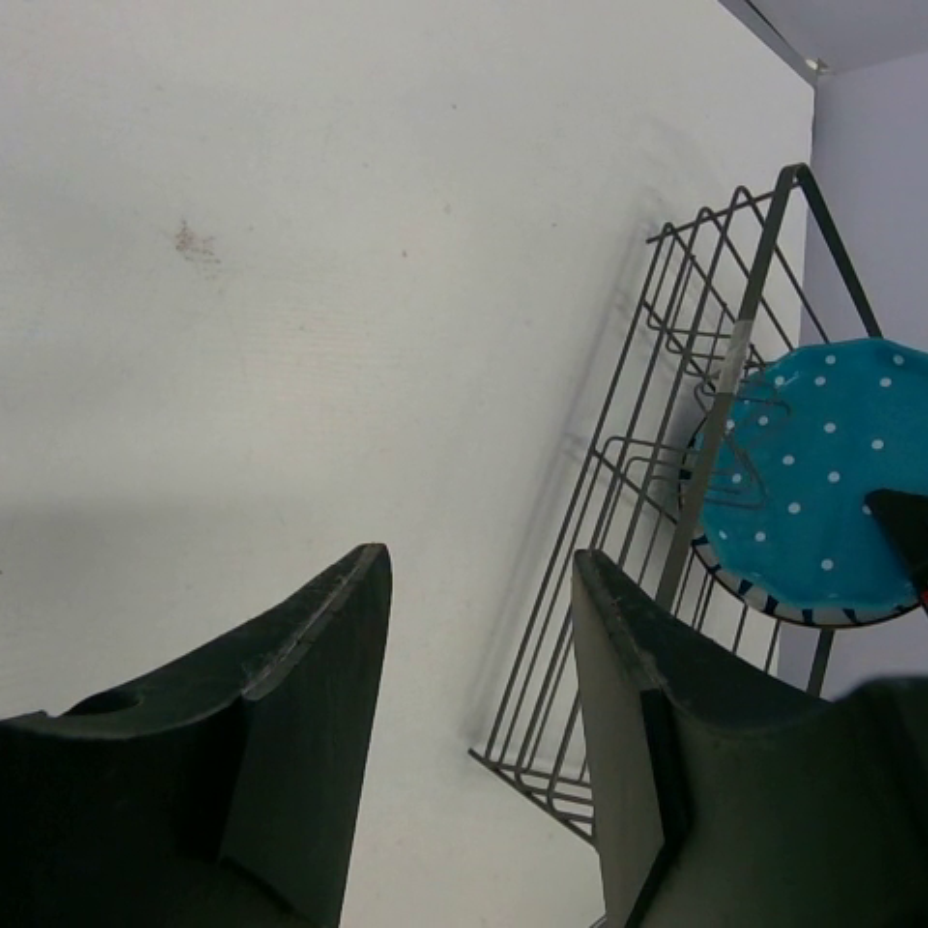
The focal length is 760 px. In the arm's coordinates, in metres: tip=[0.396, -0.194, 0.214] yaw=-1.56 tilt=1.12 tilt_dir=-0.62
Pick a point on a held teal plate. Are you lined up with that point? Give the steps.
Held teal plate: pixel (855, 474)
Where the gripper would land if it went straight down: (90, 498)
Offset right in the picture ≈ 0.420 m
Offset up in the picture ≈ -0.006 m (measured parallel to the ground, though from here the point appears above the landing spot)
Picture right, in the arm's axes = (cos(yaw), sin(yaw)) = (cos(-1.56), sin(-1.56)) = (0.011, -1.000)
Picture up, in the arm's axes = (-sin(yaw), cos(yaw)) = (1.000, 0.011)
Move = offset right × picture right + offset up × picture up = 0.420 × (0.011, -1.000) + (-0.006) × (1.000, 0.011) = (-0.001, -0.420) m
Target = tip + move = (0.396, -0.194) + (-0.001, -0.420) = (0.395, -0.614) m
Distance to move = √((-0.001)² + (-0.420)²) = 0.420 m
Lined up (within 0.02 m)? 0.420 ≥ 0.02, so no
